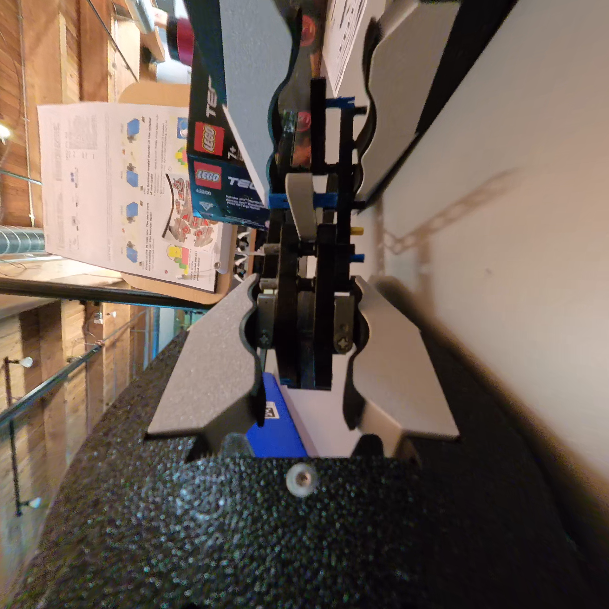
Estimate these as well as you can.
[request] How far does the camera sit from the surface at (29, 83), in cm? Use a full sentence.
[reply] The distance between the lens and the surface at (29, 83) is 310.8 cm.
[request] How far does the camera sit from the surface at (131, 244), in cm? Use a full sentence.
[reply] The distance between the lens and the surface at (131, 244) is 46.7 cm.
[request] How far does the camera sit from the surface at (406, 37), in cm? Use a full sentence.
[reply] The distance between the lens and the surface at (406, 37) is 8.6 cm.
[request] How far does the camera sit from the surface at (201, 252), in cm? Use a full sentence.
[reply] The distance between the lens and the surface at (201, 252) is 43.0 cm.
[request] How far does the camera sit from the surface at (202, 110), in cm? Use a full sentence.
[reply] The distance between the lens and the surface at (202, 110) is 27.8 cm.
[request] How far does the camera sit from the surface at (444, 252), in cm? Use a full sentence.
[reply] The distance between the lens and the surface at (444, 252) is 9.8 cm.
